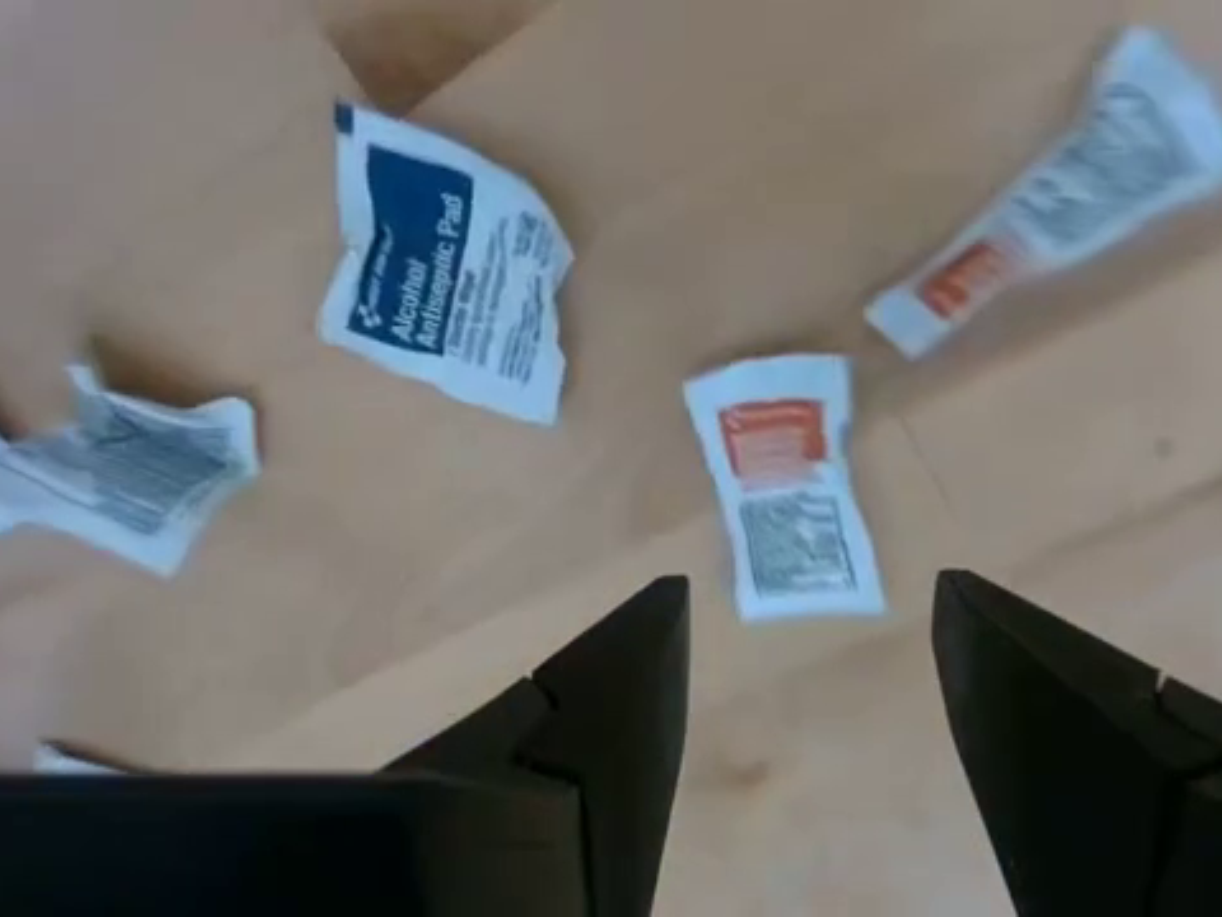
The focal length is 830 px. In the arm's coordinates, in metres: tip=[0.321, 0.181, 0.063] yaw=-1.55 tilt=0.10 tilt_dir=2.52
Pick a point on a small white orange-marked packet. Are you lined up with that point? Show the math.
Small white orange-marked packet: at (787, 485)
Going straight down, the gripper lands at: (800, 425)
Offset right in the image: about -0.002 m
Offset up in the image: about -0.014 m
Image right, in the arm's axes = (cos(yaw), sin(yaw)) = (cos(-1.55), sin(-1.55)) = (0.021, -1.000)
Image up, in the arm's axes = (-sin(yaw), cos(yaw)) = (1.000, 0.021)
Move = offset right * image right + offset up * image up = -0.002 * (0.021, -1.000) + (-0.014) * (1.000, 0.021) = (-0.014, 0.002) m
New position = tip + move = (0.321, 0.181) + (-0.014, 0.002) = (0.307, 0.183) m
Distance to move = sqrt((-0.014)^2 + 0.002^2) = 0.014 m
Lined up (within 0.02 m)? 0.014 < 0.02, so yes
